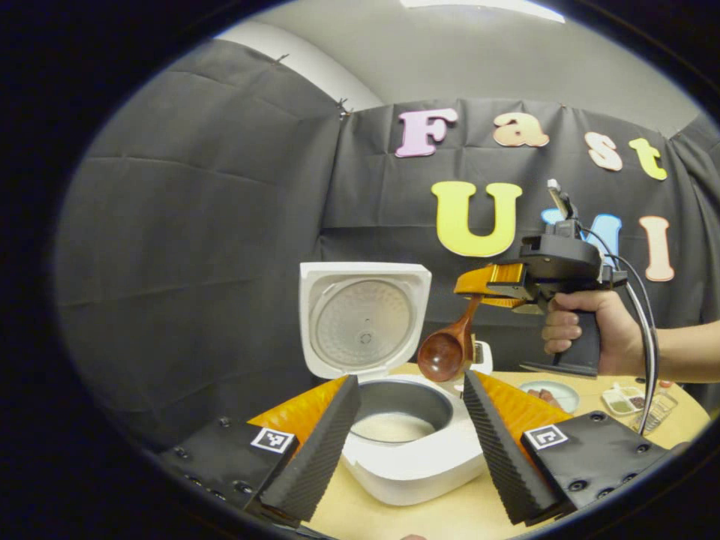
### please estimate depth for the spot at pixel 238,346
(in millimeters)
around 755 millimeters

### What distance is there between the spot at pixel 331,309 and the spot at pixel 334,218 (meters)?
around 0.790 meters

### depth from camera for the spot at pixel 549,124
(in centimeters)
around 64.7 centimeters

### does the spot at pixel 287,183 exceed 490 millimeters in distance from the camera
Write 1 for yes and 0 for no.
1

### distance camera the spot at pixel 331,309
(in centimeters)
around 39.6 centimeters

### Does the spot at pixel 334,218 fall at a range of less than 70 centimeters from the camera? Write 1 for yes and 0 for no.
0

